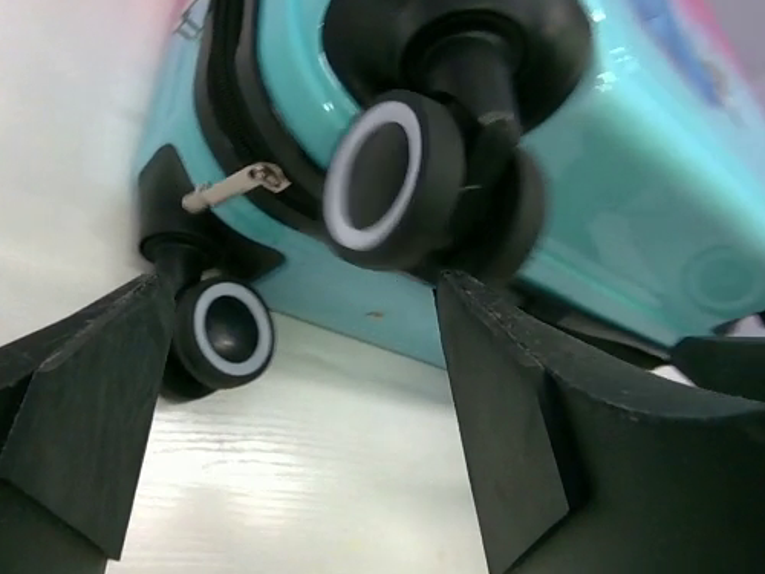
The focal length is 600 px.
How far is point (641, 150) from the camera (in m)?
0.23
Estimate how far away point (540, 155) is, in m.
0.23
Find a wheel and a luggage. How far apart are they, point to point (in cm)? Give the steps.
Wheel: at (393, 181), depth ≈ 17.3 cm
Luggage: at (444, 55), depth ≈ 18.8 cm
Gap in the image plane ≈ 4.4 cm
Depth gap = 18.8 - 17.3 = 1.5 cm
Distance = √(gap in the image plane² + depth gap²) = √(4.4² + 1.5²) = 4.6 cm
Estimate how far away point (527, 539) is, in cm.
8.8
